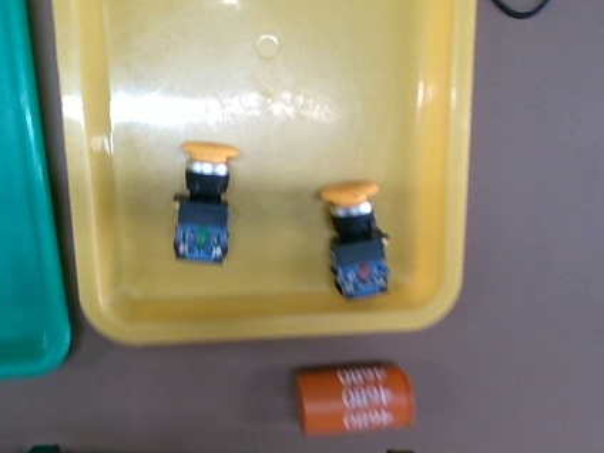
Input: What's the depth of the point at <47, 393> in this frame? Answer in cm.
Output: 38.7 centimeters
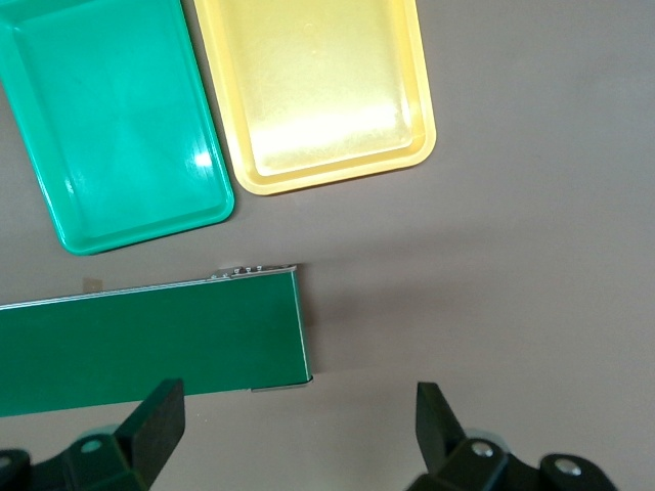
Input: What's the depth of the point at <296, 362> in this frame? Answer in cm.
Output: 51.7 centimeters
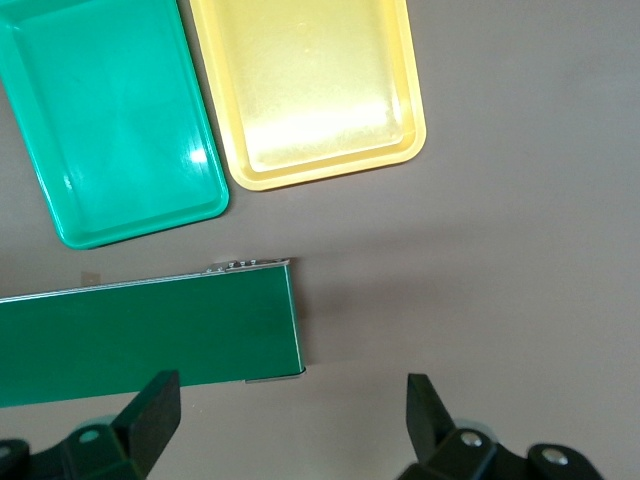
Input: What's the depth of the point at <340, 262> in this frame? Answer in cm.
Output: 56.2 centimeters
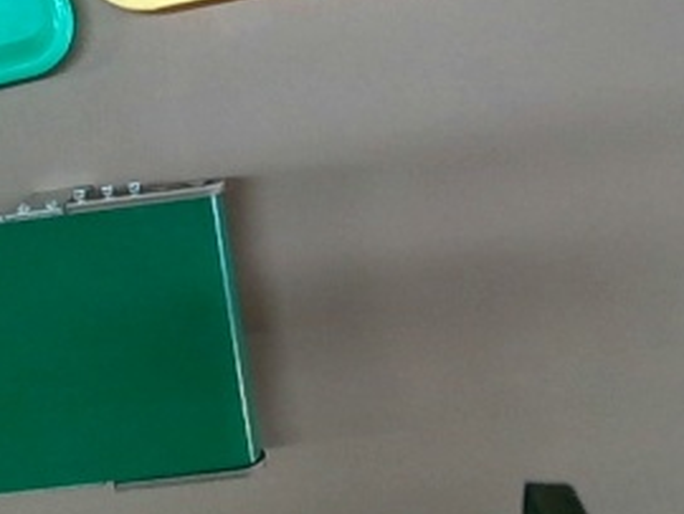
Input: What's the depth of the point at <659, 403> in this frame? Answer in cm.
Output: 60.8 centimeters
